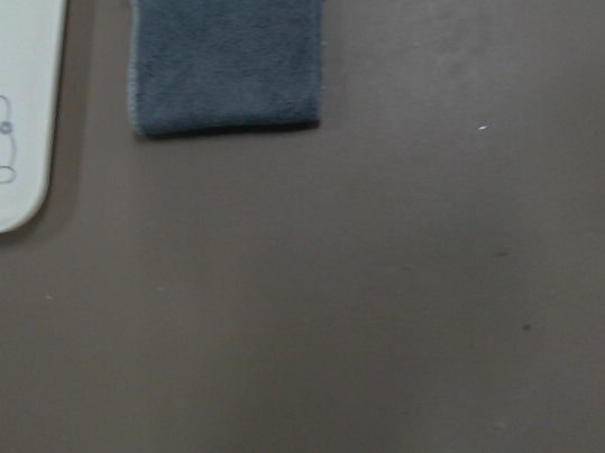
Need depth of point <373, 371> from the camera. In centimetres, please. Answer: 29.5
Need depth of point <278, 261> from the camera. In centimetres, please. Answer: 31.5
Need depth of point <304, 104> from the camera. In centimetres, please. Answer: 32.0
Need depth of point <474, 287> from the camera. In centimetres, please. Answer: 29.6
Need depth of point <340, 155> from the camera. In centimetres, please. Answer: 32.1
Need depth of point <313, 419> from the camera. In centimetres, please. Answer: 29.6
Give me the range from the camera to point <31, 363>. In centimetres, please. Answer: 32.8
